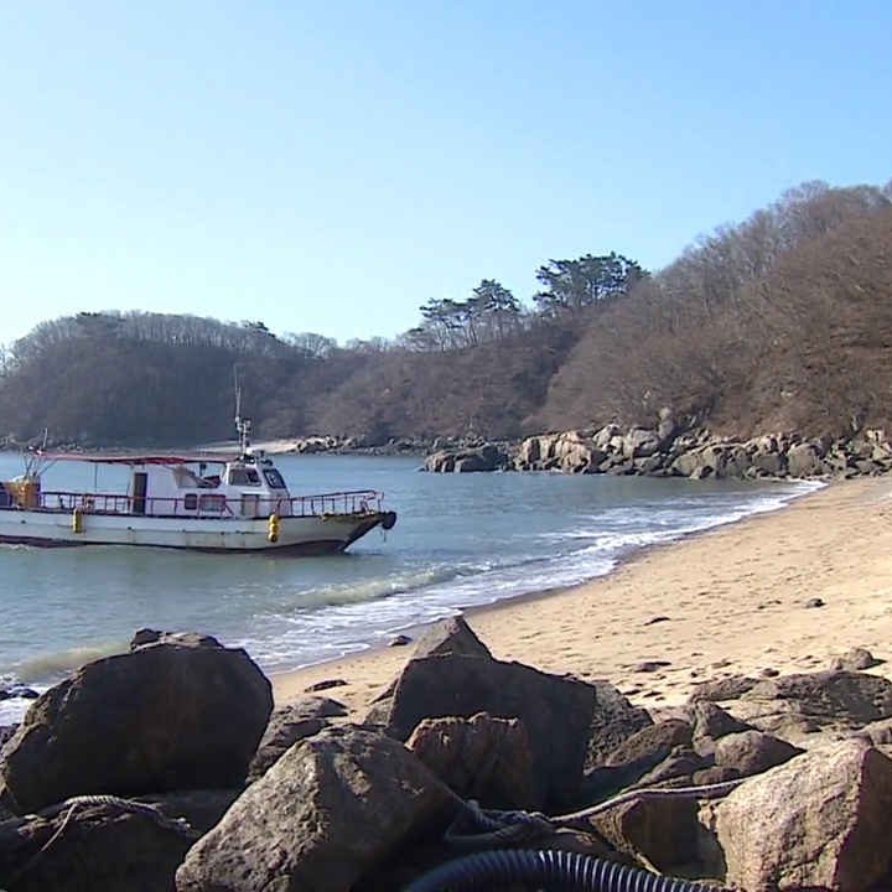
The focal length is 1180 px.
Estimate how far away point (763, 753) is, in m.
5.016
